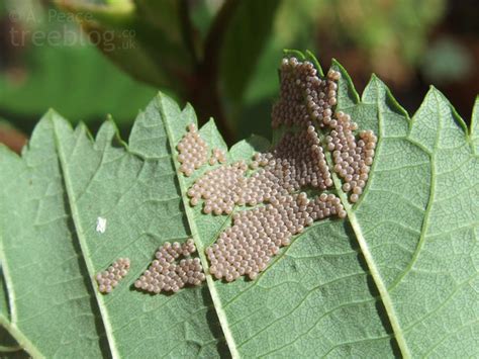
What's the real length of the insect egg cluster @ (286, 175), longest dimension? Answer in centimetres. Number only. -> 2.7
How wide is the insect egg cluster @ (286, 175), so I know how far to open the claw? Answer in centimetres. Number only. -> 1.6
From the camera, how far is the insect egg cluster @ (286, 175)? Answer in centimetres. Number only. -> 11.0
